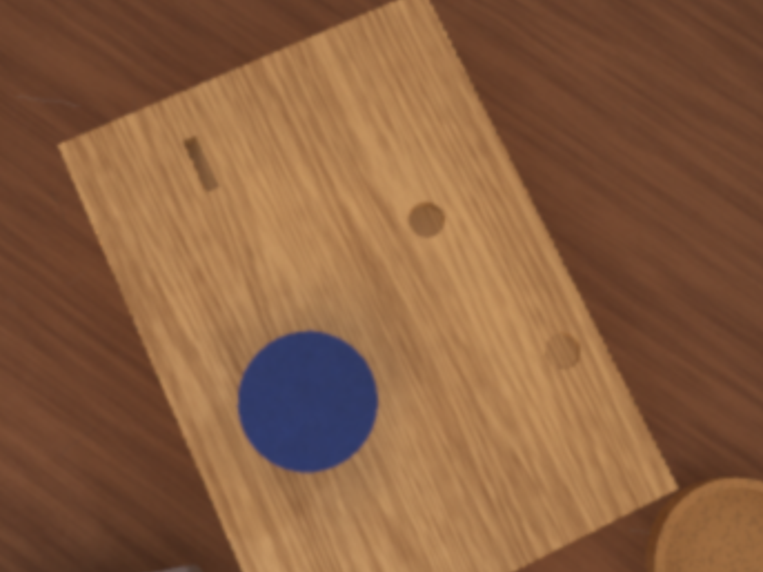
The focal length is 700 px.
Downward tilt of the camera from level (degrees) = 81
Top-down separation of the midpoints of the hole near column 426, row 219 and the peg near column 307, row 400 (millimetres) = 77
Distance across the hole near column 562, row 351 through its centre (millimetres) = 13
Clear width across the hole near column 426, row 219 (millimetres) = 13
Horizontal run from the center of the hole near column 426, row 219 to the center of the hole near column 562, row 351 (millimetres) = 68
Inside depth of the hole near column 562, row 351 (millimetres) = 4
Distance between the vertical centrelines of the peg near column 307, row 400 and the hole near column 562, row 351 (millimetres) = 90
